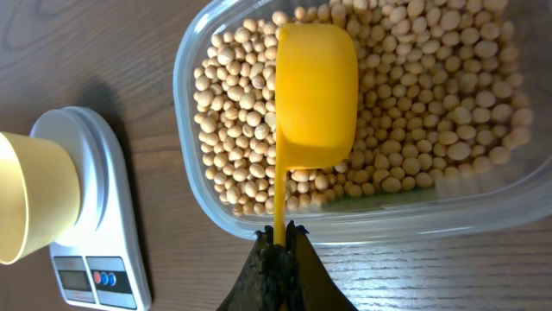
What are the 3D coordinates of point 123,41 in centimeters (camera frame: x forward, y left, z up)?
(28.3, 15.2, 11.5)

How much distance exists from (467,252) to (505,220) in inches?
3.10

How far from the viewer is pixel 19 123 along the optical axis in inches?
16.21

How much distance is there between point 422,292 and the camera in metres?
0.160

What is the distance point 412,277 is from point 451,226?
0.288 feet

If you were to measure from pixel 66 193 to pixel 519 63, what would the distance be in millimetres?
319

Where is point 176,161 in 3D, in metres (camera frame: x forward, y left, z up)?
(0.253, 0.088, -0.007)

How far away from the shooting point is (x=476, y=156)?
4.47 inches

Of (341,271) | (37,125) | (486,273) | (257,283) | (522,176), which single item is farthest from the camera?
(37,125)

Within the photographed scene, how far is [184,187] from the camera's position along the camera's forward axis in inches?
9.86

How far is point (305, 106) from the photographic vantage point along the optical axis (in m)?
0.102

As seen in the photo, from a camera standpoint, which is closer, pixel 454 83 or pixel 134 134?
pixel 454 83

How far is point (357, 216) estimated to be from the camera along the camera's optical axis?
4.39 inches

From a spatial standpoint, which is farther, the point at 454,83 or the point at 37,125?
the point at 37,125

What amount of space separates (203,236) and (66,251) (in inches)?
7.55

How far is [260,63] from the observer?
0.446ft

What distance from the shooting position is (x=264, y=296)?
2.42 inches

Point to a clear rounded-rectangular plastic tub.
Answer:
(483, 219)

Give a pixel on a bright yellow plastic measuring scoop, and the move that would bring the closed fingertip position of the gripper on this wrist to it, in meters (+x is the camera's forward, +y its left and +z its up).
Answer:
(315,95), offset (0.007, -0.015, 0.056)
